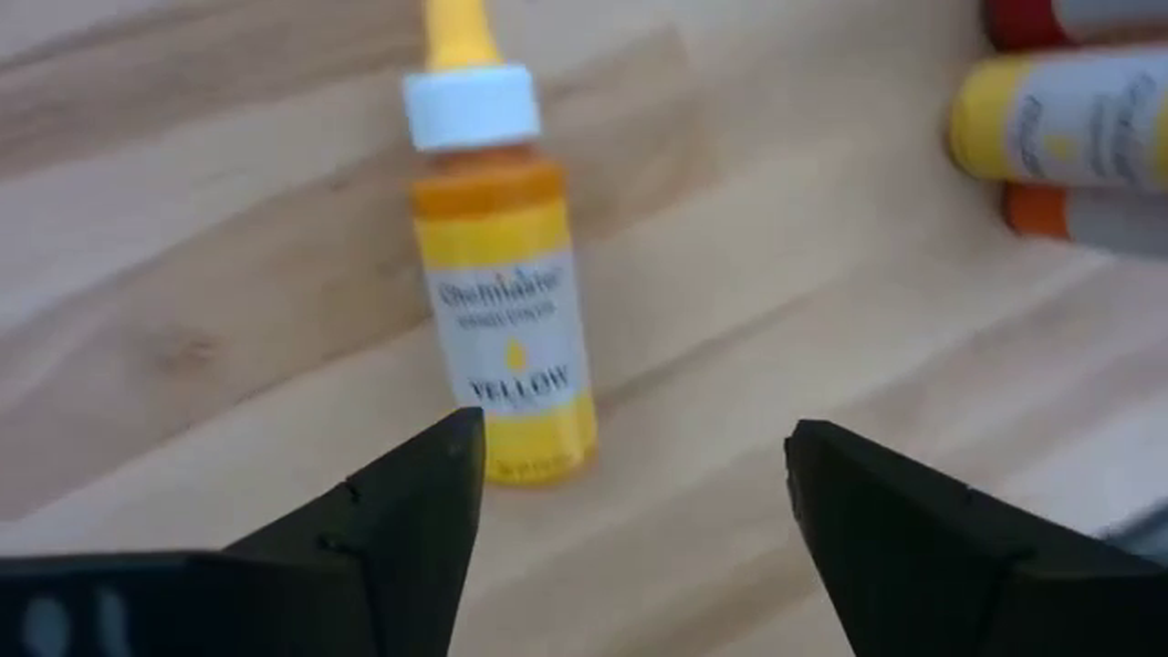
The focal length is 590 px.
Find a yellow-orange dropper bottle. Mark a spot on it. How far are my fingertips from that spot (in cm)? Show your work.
Where the fingertips would meet: pixel (644, 437), depth ≈ 11.0 cm
Yellow-orange dropper bottle: pixel (488, 194), depth ≈ 11.7 cm
Forward = object depth − fingertip depth = 11.7 − 11.0 = 0.7 cm
Right of the fingertips ≈ -3.0 cm
Down from the fingertips ≈ -4.7 cm
Distance = √(forward² + right² + down²) = √(0.7² + (-3.0)² + (-4.7)²) = 5.6 cm
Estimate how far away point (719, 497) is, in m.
0.203
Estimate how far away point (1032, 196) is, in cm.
17.9
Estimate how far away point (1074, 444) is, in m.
0.245
